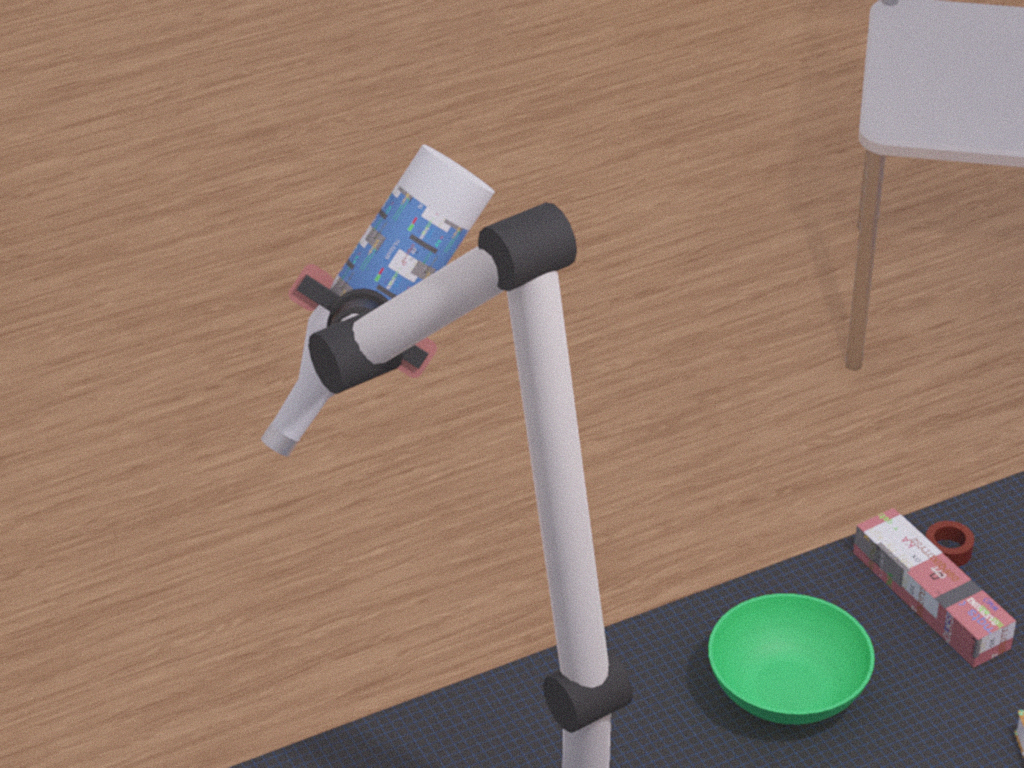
The camera is separated from the bottle at pixel (390, 264) by 2.25 m.
The bowl at pixel (791, 658) sits 2.46 m from the camera.
Of the two, the box at pixel (934, 587) and point (521, 244), the one nearest the camera is point (521, 244).
The camera is separated from point (820, 621) by 2.47 m.
The distance separating the bottle at pixel (390, 264) and point (723, 682) is roughly 0.50 m.
The bowl at pixel (791, 658) and the box at pixel (934, 587) are 0.16 m apart.
Point (138, 380) is at a depth of 4.18 m.
Relative to the camera, point (815, 679) sits at a depth of 2.44 m.
